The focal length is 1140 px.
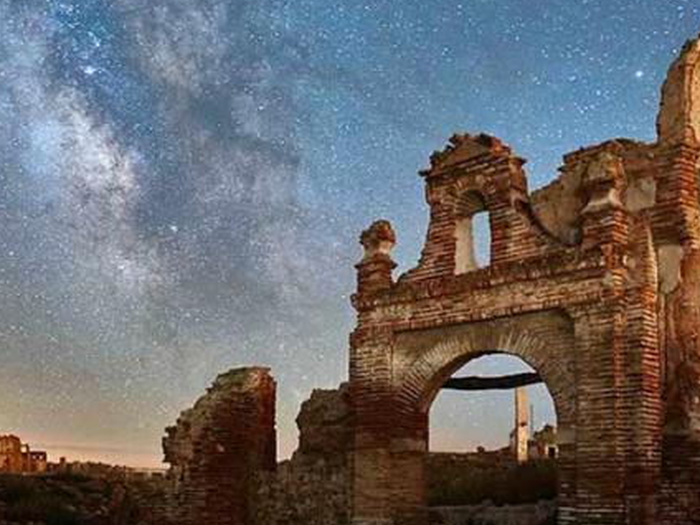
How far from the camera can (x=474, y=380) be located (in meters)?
15.3

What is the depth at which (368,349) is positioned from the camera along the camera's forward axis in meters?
14.6

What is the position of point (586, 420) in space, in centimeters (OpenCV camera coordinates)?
(247, 164, 1209)

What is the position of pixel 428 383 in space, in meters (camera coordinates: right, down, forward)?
(0.95, 1.48, 14.00)

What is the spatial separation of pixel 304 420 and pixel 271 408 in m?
0.61

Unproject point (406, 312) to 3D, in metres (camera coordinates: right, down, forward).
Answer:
(0.71, 0.63, 14.28)

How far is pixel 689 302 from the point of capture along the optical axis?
41.3 ft

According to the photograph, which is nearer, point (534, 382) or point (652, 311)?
point (652, 311)

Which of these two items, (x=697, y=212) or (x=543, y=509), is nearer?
(x=697, y=212)

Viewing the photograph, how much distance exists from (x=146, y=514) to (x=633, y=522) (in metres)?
9.79

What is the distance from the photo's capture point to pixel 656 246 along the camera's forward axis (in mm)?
12690

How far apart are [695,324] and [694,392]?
0.77 metres

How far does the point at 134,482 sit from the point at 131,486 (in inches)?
47.4

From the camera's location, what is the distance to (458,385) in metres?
15.4

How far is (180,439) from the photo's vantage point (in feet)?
52.9

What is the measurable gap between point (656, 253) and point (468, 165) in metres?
2.63

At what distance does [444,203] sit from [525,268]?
70.2 inches

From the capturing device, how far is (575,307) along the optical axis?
12.4m

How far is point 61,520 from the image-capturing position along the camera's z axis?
64.7ft

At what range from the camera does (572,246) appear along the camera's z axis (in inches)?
505
